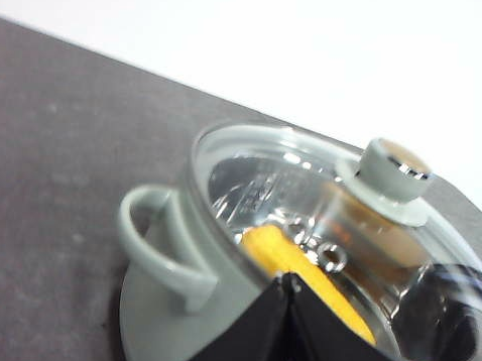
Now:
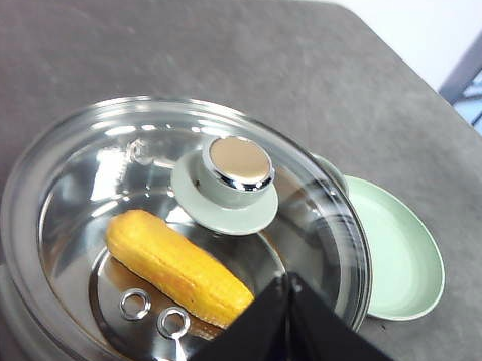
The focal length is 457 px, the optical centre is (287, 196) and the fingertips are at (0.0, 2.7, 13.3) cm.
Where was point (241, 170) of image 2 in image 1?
[405, 158]
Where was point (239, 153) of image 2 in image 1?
[402, 152]
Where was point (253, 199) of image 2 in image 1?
[410, 191]
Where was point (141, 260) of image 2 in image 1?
[270, 265]
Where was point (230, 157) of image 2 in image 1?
[396, 150]
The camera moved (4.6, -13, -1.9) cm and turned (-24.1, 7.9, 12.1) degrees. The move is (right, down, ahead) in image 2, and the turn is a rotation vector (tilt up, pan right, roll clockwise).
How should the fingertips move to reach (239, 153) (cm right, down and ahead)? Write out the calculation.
In image 1: (402, 152)
Lens distortion: small
With the camera's turn undone = (402, 152) rotated by (24.1, -7.9, -12.1) degrees = (313, -79)
Shift in y = -79 - 153 = -232 px
Pixels from centre = -79 - 196 = -275 px
Depth = (focal length * move down - pixels from centre * move ahead) / shift = (457 * (-13) - (-275) * (-1.9)) / (-232) = (-5941 - 522.5) / (-232) = -6463.5 / (-232) = 27.9 cm
Right of the camera = (x - centre x) * depth / focal length = (239 - 287) * 27.9 / 457 = -2.9 cm
Down from the camera = (y - centre y) * depth / focal length = (153 - 196) * 27.9 / 457 = -2.6 cm
Offset = (right, down, depth) - fingertips = (-2.9, -2.6, 27.9) - (0.0, 2.7, 13.3) = (-2.9, -5.3, 14.6) cm
If I closed now, would that point be between the fingertips? no
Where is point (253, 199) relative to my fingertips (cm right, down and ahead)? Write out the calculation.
In image 1: (410, 191)
Lens distortion: small
With the camera's turn undone = (410, 191) rotated by (24.1, -7.9, -12.1) degrees = (328, -33)
Shift in y = -33 - 199 = -232 px
Pixels from centre = -33 - 196 = -229 px
Depth = (focal length * move down - pixels from centre * move ahead) / shift = (457 * (-13) - (-229) * (-1.9)) / (-232) = (-5941 - 435.1) / (-232) = -6376.1 / (-232) = 27.5 cm
Right of the camera = (x - centre x) * depth / focal length = (253 - 287) * 27.5 / 457 = -2.0 cm
Down from the camera = (y - centre y) * depth / focal length = (199 - 196) * 27.5 / 457 = 0.2 cm
Offset = (right, down, depth) - fingertips = (-2.0, 0.2, 27.5) - (0.0, 2.7, 13.3) = (-2.0, -2.5, 14.2) cm
If I closed now, would that point be between the fingertips? no
